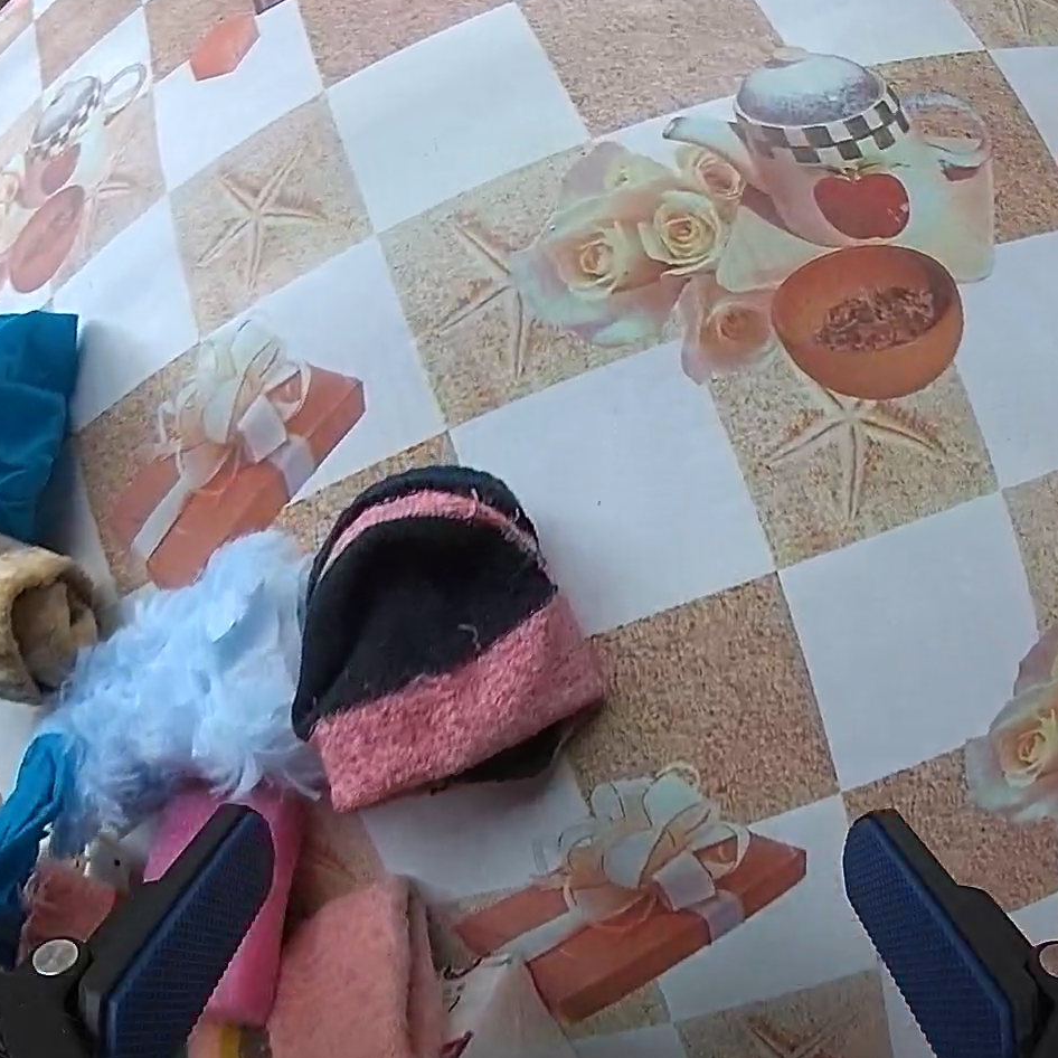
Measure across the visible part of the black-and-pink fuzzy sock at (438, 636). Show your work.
Physical size ≈ 6.3 cm
Endpoints: (292, 707), (555, 580)
Apparent size = √((555 - 292)² + (707 - 580)²) = 292 px
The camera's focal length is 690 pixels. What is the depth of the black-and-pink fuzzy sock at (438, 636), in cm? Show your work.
Depth = focal length × physical size / apparent size = 690 × 6.3 / 292 = 14.9 cm
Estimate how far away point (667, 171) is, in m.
0.152
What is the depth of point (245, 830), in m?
0.101
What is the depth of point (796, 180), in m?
0.146
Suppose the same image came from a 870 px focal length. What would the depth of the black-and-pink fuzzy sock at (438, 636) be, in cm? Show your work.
Depth = focal length × physical size / apparent size = 870 × 6.3 / 292 = 18.8 cm
